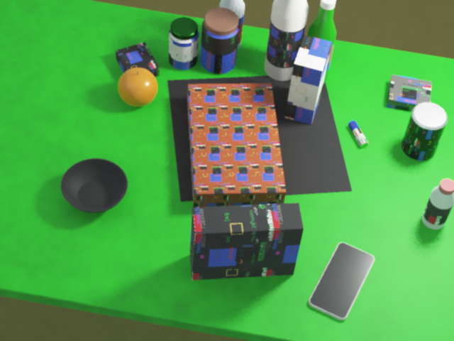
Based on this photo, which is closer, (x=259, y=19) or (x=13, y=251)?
(x=13, y=251)

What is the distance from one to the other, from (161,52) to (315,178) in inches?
18.75

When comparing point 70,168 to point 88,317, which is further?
point 88,317

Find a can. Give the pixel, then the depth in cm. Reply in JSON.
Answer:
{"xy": [424, 131], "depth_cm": 191.2}

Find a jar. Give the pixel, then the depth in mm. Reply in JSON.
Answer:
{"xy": [219, 40], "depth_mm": 2018}

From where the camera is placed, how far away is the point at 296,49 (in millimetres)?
2036

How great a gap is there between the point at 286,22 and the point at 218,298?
601 millimetres

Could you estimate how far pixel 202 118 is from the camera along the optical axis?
6.425 feet

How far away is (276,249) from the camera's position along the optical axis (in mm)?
1720

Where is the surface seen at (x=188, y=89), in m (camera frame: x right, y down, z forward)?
(-0.082, -0.173, 2.006)

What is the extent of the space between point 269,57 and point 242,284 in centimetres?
55.3

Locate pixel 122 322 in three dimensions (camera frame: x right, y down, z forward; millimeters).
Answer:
(-307, 446, 2762)

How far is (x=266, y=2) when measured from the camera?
364.3cm

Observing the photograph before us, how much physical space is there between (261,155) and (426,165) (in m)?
0.359

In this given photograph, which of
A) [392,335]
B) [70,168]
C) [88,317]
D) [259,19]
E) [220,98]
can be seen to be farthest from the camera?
[259,19]

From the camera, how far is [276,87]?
2.092 meters

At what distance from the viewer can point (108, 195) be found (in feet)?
6.166

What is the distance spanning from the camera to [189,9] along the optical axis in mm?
3592

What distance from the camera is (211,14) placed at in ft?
6.655
